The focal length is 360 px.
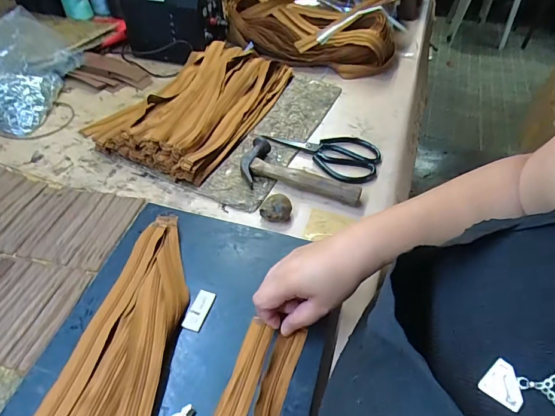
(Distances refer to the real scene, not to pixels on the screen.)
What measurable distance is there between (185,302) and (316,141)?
370 millimetres

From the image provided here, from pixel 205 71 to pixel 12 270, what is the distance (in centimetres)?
49.1

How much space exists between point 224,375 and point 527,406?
0.939ft

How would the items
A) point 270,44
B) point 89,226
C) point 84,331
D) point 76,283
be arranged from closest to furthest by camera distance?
point 84,331 < point 76,283 < point 89,226 < point 270,44

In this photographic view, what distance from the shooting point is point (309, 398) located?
37.3 cm

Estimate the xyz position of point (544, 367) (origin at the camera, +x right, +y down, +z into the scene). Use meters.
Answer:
(0.134, 0.080, 0.183)

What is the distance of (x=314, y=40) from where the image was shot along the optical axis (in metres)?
0.830

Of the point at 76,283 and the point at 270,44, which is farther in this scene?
the point at 270,44

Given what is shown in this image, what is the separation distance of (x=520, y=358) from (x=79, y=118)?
0.767m

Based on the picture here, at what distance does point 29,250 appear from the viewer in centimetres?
50.3

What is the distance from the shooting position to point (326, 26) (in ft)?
2.773

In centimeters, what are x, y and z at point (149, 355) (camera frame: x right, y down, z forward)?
(-13.2, 15.3, 37.6)

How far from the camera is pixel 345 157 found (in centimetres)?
63.3

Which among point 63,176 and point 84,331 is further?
point 63,176

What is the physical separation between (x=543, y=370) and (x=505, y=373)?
0.018 metres

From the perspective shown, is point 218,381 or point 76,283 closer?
point 218,381

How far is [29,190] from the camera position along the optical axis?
1.872 feet

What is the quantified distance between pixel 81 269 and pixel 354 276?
13.88 inches

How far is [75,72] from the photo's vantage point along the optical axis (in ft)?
2.524

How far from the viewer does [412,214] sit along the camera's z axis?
0.385m

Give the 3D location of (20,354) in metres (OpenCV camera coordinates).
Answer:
(-0.289, 0.165, 0.410)

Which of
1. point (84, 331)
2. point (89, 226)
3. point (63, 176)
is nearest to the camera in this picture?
point (84, 331)

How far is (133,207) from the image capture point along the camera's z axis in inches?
21.16
